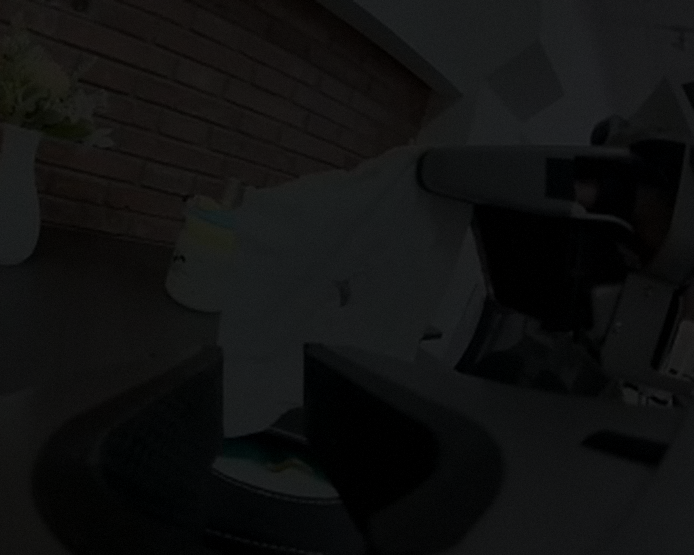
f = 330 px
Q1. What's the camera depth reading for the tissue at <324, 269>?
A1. 6.4 inches, roughly.

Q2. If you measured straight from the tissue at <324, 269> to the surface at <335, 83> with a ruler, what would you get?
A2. roughly 31.8 inches

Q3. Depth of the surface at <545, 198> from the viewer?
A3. The depth is 5.6 inches.

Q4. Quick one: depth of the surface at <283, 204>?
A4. Somewhere near 5.8 inches.

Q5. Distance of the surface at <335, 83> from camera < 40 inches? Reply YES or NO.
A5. YES

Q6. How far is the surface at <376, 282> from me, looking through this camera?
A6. 7.1 inches from the camera.

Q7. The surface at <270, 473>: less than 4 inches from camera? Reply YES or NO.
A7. NO

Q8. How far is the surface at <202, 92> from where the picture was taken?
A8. The surface at <202, 92> sits about 22.4 inches away.

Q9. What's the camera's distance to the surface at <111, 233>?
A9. Roughly 22.4 inches from the viewpoint.

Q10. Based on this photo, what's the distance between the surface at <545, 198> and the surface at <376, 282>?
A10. It comes to 3.6 inches.

